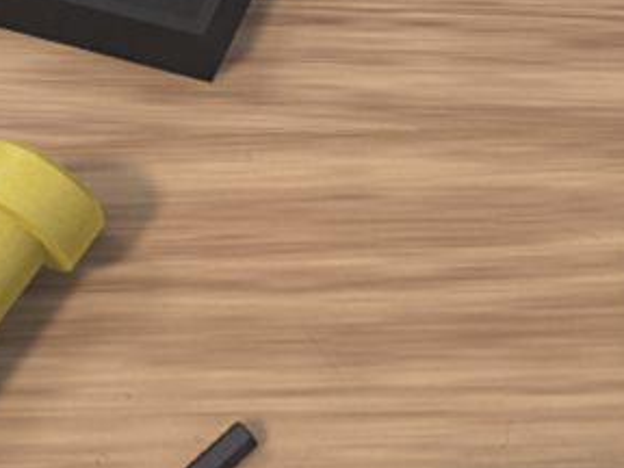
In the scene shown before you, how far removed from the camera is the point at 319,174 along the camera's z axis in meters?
0.204

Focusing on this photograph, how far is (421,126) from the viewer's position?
21.4 centimetres

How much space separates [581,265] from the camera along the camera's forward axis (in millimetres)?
192

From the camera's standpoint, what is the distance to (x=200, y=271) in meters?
0.192

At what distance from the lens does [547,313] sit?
0.187 m

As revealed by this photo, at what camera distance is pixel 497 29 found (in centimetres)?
22.9

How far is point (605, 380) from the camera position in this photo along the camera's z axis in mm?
179

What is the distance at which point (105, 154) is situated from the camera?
0.682ft
